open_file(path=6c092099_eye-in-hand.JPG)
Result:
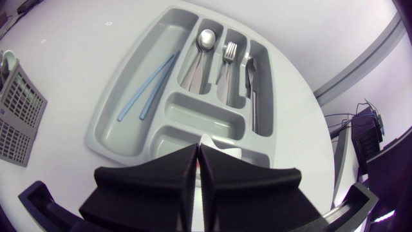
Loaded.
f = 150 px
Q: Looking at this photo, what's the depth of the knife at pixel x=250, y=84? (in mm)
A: 324 mm
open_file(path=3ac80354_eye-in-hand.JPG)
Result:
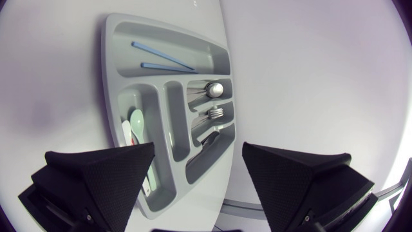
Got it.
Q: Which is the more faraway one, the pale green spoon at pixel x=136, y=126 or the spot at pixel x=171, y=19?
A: the spot at pixel x=171, y=19
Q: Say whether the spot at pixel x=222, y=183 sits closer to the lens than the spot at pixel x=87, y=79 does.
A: nope
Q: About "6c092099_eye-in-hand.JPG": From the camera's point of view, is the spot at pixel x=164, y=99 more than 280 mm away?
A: nope
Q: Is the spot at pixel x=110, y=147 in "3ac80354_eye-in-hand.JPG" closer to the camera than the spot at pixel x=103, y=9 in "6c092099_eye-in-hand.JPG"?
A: yep
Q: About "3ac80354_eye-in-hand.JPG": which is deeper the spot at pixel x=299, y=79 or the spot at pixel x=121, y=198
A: the spot at pixel x=299, y=79
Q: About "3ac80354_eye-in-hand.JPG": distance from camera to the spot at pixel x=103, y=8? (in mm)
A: 132 mm
